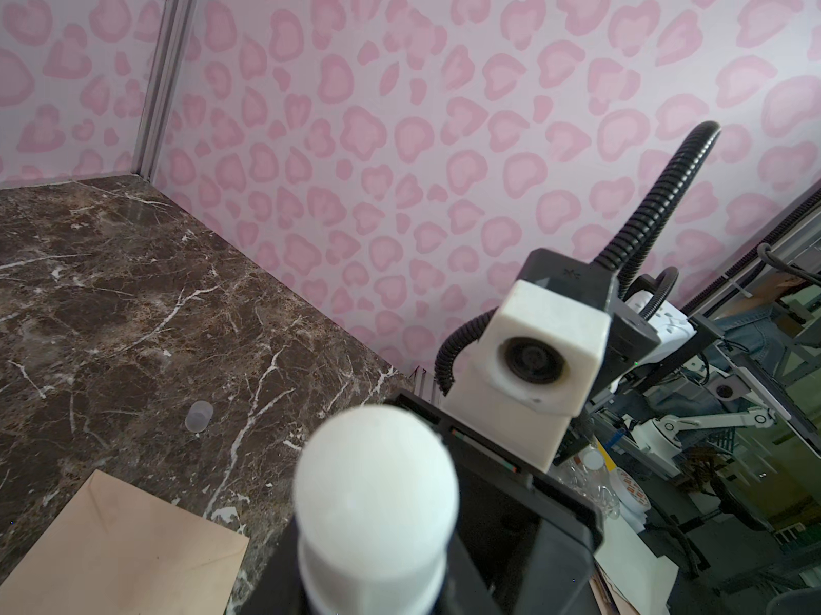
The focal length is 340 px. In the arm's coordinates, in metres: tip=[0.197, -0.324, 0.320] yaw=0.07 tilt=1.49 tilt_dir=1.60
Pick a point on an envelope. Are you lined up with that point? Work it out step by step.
Envelope: at (122, 554)
Going straight down, the gripper lands: below the picture
Offset right in the picture ~ -0.059 m
Offset up in the picture ~ 0.095 m
Picture right, in the arm's axes = (cos(yaw), sin(yaw)) = (cos(0.07), sin(0.07)) = (0.998, 0.070)
Picture up, in the arm's axes = (-sin(yaw), cos(yaw)) = (-0.070, 0.998)
Move = offset right * picture right + offset up * picture up = -0.059 * (0.998, 0.070) + 0.095 * (-0.070, 0.998) = (-0.066, 0.091) m
Target = tip + move = (0.197, -0.324) + (-0.066, 0.091) = (0.131, -0.233) m
Length of the move = sqrt((-0.066)**2 + 0.091**2) = 0.112 m
Lined up (within 0.02 m)? 0.112 >= 0.02, so no
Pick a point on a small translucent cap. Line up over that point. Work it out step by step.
Small translucent cap: at (199, 415)
Going straight down, the gripper lands: below the picture
Offset right in the picture ~ -0.052 m
Offset up in the picture ~ 0.223 m
Picture right, in the arm's axes = (cos(yaw), sin(yaw)) = (cos(0.07), sin(0.07)) = (0.998, 0.070)
Picture up, in the arm's axes = (-sin(yaw), cos(yaw)) = (-0.070, 0.998)
Move = offset right * picture right + offset up * picture up = -0.052 * (0.998, 0.070) + 0.223 * (-0.070, 0.998) = (-0.068, 0.219) m
Target = tip + move = (0.197, -0.324) + (-0.068, 0.219) = (0.129, -0.105) m
Length of the move = sqrt((-0.068)**2 + 0.219**2) = 0.229 m
Lined up before moving (within 0.02 m)? 0.229 >= 0.02, so no
